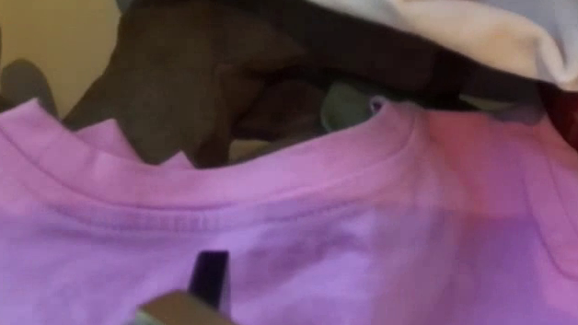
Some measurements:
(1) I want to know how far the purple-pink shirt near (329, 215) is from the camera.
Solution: 7.0 inches.
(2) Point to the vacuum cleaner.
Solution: Vacuum cleaner not found.
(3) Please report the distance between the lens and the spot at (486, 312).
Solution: 7.4 inches.
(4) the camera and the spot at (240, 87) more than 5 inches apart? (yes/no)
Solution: Yes.
